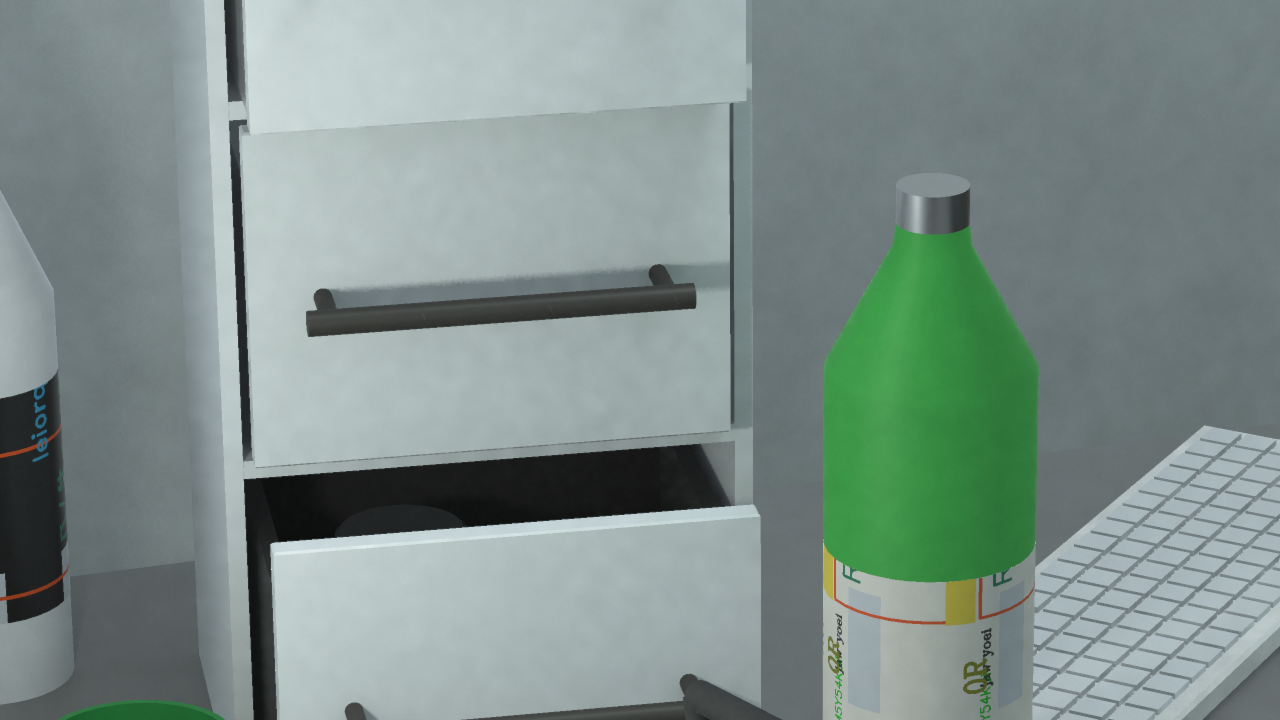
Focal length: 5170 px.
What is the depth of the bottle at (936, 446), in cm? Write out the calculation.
Real size ≈ 8.7 cm
Endpoints: (824, 445), (1036, 447)
Apparent size = √((1036 − 824)² + (447 − 445)²) = 212 px
Distance = focal length × real size ÷ apparent size = 5170 × 8.7 ÷ 212 = 212.2 cm
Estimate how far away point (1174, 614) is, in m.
2.414
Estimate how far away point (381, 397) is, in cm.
218.2
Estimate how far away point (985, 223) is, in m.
2.942
